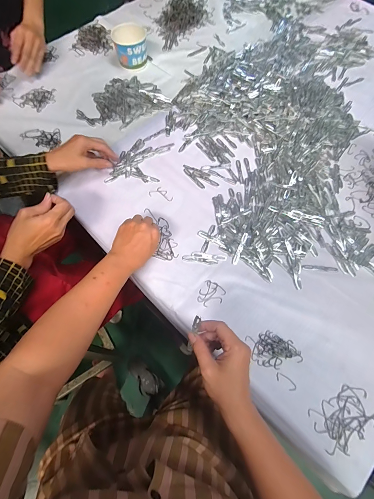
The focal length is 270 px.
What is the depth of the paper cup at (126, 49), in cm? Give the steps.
Edge pixels: (128, 22), (128, 69)
Actual size ≈ 13.2 cm
Size in pixels = 69 - 22 = 47 px
Depth = focal length * actual size / size in pixels = 270 * 13.2 / 47 = 75.8 cm
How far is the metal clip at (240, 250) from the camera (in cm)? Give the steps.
Edge pixels: (247, 232), (233, 264)
Actual size ≈ 7.1 cm
Size in pixels = sqrt((247 - 233)^2 + (264 - 232)^2) = 35 px
Depth = focal length * actual size / size in pixels = 270 * 7.1 / 35 = 54.8 cm
